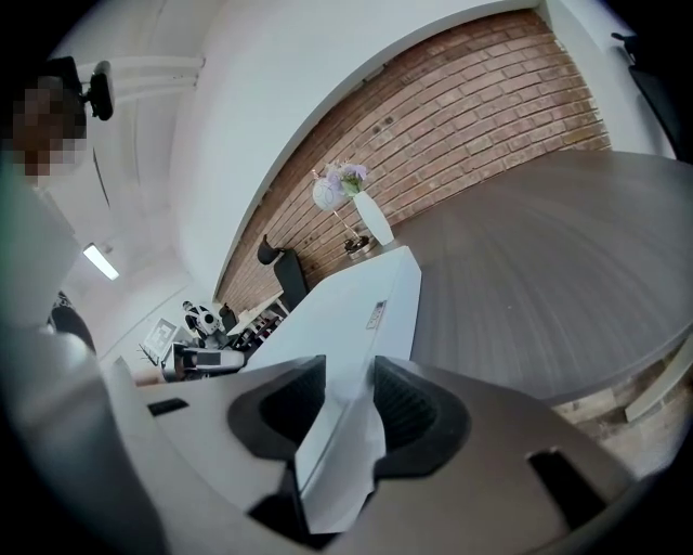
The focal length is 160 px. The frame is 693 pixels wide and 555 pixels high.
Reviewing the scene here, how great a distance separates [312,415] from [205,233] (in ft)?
7.66

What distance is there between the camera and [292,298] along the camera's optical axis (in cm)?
128.4

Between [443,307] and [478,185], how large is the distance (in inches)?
27.43

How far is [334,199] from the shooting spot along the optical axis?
605 mm

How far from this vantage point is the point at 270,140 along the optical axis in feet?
2.27

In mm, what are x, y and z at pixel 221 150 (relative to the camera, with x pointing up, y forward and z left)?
(928, 834, 936)

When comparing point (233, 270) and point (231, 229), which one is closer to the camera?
point (231, 229)

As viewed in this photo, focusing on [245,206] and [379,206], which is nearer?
[379,206]

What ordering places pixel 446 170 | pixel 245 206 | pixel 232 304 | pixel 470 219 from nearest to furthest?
pixel 470 219
pixel 446 170
pixel 245 206
pixel 232 304

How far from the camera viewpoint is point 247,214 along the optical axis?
1.12 metres

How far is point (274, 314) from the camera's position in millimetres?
1668

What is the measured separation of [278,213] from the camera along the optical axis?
1.12 metres

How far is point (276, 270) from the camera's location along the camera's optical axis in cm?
138.0

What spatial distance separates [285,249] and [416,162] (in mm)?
1081

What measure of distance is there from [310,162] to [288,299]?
106.5 centimetres

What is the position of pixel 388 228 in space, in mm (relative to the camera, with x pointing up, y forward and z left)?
(181, 590, -147)

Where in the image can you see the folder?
[347,298]

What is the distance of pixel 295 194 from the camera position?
0.98 meters
